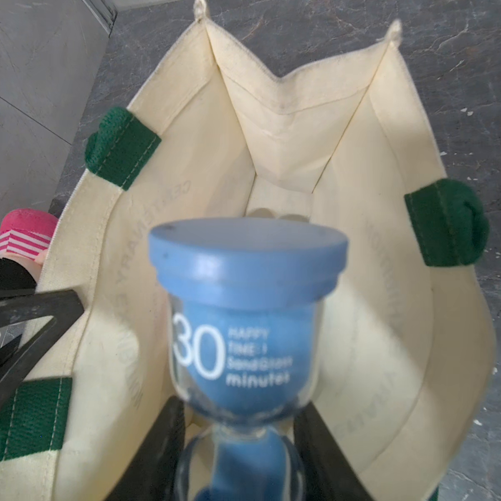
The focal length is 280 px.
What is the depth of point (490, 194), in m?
0.299
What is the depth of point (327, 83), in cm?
14.5
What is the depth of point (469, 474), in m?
0.257
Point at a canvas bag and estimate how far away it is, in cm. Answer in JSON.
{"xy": [314, 145], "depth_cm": 19.2}
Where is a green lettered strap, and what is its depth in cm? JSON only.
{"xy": [27, 430], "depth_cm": 16.1}
